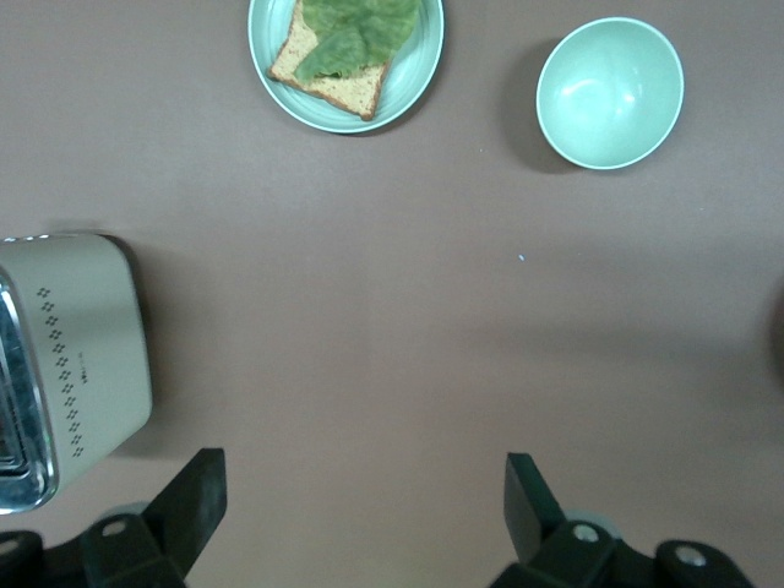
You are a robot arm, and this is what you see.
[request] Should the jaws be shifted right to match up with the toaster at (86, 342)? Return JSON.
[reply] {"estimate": false}
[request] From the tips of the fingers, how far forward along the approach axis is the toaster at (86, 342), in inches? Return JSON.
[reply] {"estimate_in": 12.0}
